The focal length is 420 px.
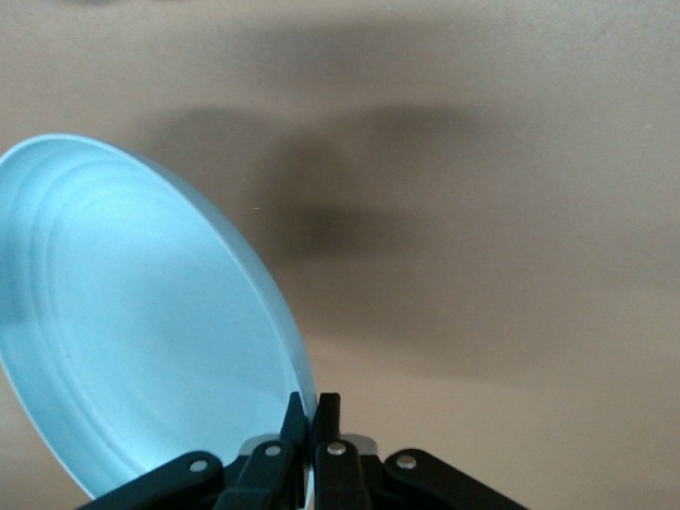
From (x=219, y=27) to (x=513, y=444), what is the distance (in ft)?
1.274

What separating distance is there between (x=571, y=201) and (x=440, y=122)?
9.2 cm

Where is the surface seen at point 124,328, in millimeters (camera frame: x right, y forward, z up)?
(-97, 189, -33)

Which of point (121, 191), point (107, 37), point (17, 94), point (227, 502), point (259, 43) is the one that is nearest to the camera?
point (227, 502)

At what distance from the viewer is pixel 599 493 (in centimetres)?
36.2

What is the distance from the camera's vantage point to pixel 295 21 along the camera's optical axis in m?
0.242

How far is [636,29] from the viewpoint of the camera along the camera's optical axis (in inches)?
8.08

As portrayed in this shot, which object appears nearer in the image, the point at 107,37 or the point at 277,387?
the point at 277,387

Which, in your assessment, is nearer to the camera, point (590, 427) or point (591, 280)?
point (591, 280)

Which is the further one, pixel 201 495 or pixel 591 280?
pixel 591 280

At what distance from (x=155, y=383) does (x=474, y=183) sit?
0.209m

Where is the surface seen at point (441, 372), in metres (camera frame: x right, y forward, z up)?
(0.082, 0.339, -0.095)

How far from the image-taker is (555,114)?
232mm

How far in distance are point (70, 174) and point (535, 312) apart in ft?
0.928

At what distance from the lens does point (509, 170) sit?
0.252m

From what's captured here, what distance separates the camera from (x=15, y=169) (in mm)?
162

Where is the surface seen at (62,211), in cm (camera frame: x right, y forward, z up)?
(-11.4, 17.3, 1.8)

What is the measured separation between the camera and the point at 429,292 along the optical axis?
30.6 cm

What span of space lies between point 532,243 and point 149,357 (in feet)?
0.758

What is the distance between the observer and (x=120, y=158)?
0.153m

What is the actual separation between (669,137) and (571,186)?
0.170 ft

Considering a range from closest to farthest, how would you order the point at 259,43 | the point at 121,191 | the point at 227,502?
the point at 227,502
the point at 121,191
the point at 259,43

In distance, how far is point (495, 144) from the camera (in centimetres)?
24.7
